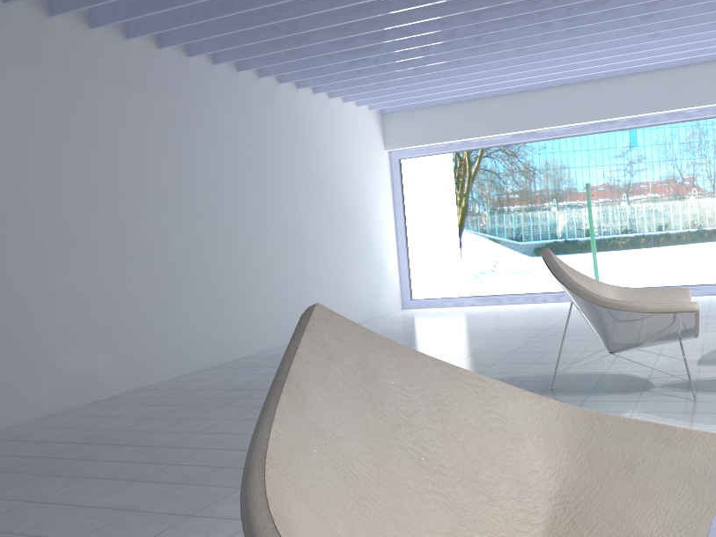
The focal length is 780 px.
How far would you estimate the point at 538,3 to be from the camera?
568 centimetres

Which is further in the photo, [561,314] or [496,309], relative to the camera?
[496,309]

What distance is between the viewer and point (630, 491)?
1.39m

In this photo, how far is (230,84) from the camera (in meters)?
6.69

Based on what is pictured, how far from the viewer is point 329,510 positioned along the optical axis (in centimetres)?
116

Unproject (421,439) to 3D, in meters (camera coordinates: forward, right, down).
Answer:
(1.40, 0.11, 0.31)

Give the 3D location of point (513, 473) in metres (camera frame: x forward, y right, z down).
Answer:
(1.45, 0.29, 0.38)

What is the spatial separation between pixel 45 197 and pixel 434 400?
13.0 feet

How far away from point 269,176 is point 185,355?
203 cm

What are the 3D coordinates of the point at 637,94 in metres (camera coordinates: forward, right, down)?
(8.40, 3.01, -1.87)

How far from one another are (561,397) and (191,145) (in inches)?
141

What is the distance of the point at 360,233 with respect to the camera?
8.88m

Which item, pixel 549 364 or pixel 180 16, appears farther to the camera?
pixel 180 16

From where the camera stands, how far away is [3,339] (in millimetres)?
4442

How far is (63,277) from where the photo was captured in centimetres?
488

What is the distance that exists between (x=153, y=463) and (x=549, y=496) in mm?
2317

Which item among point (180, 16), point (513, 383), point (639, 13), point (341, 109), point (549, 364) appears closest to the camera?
point (513, 383)

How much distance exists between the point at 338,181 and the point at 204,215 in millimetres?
2498

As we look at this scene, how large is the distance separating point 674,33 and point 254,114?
379cm

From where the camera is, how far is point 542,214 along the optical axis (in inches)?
420

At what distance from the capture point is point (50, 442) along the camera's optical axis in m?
3.94

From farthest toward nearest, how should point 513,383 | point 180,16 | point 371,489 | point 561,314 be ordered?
point 561,314 → point 180,16 → point 513,383 → point 371,489
